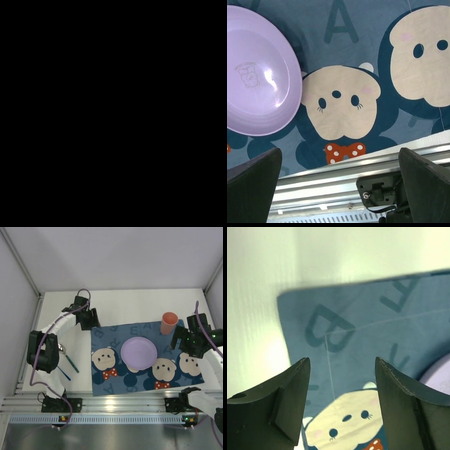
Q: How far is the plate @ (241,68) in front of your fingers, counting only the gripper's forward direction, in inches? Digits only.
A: 8
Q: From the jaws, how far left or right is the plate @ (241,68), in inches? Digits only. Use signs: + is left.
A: 6
